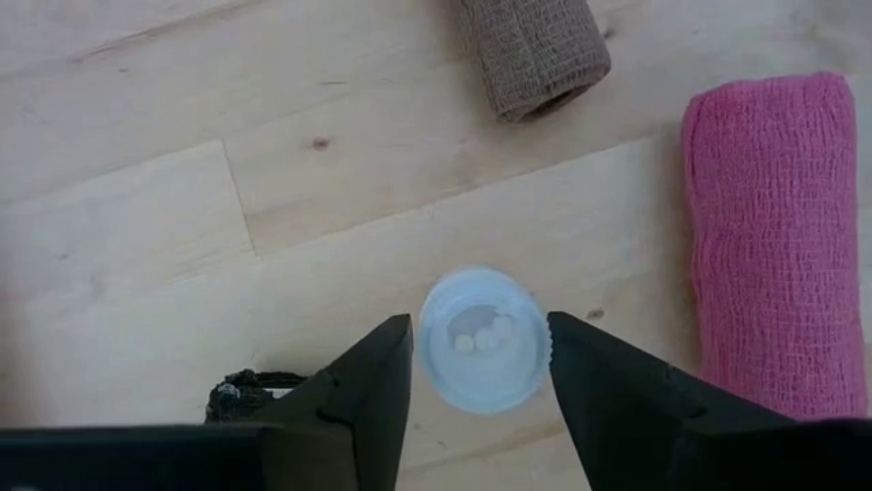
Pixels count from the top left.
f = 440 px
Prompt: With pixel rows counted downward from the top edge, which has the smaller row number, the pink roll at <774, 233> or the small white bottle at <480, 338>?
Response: the pink roll

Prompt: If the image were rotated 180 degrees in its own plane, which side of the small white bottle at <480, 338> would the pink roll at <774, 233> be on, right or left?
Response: left

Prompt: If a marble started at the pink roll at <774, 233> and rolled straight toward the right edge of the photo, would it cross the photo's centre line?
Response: no

